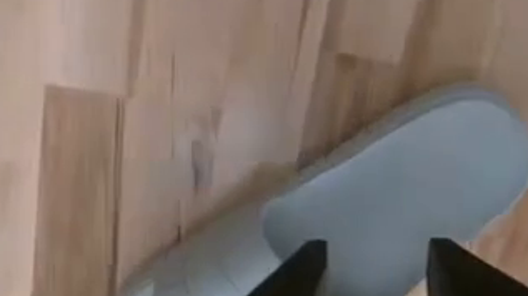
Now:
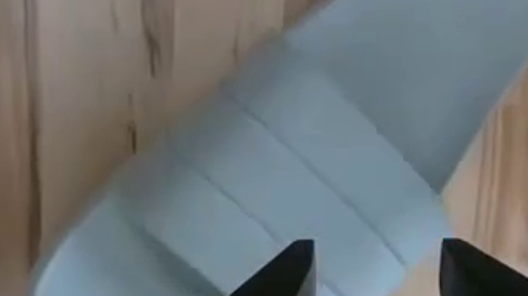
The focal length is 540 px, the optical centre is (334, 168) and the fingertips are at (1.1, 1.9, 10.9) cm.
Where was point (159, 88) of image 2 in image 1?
[198, 200]
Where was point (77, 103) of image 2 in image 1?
[143, 206]
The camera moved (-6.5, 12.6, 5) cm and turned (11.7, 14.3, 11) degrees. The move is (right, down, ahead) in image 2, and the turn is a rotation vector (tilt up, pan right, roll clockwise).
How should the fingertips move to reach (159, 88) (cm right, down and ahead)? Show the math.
Match in image 1: (198, 200)
Lens distortion: small
Corrected for the turn = (198, 200) rotated by (-11.7, -14.3, -11) degrees = (55, 367)
Disparity in y = 367 - 88 = 279 px
Pixels from centre = 367 - 168 = 199 px
Depth = (focal length · move down - pixels from centre · move ahead) / disparity = (540 · 12.6 - 199 · 5) / 279 = (6804 - 995) / 279 = 5809 / 279 = 20.8 cm
Right of the camera = (x - centre x) · depth / focal length = (159 - 334) · 20.8 / 540 = -6.7 cm
Down from the camera = (y - centre y) · depth / focal length = (88 - 168) · 20.8 / 540 = -3.1 cm
From the fingertips = (right, down, depth) - fingertips = (-6.7, -3.1, 20.8) - (1.1, 1.9, 10.9) = (-7.8, -5.0, 9.9) cm
Between the fingers? no
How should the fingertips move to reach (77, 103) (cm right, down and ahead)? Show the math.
Match in image 1: (143, 206)
Lens distortion: small
Corrected for the turn = (143, 206) rotated by (-11.7, -14.3, -11) degrees = (-16, 391)
Disparity in y = 391 - 103 = 288 px
Pixels from centre = 391 - 168 = 223 px
Depth = (focal length · move down - pixels from centre · move ahead) / disparity = (540 · 12.6 - 223 · 5) / 288 = (6804 - 1115) / 288 = 5689 / 288 = 19.8 cm
Right of the camera = (x - centre x) · depth / focal length = (77 - 334) · 19.8 / 540 = -9.4 cm
Down from the camera = (y - centre y) · depth / focal length = (103 - 168) · 19.8 / 540 = -2.4 cm
From the fingertips = (right, down, depth) - fingertips = (-9.4, -2.4, 19.8) - (1.1, 1.9, 10.9) = (-10.5, -4.3, 8.9) cm
Between the fingers? no
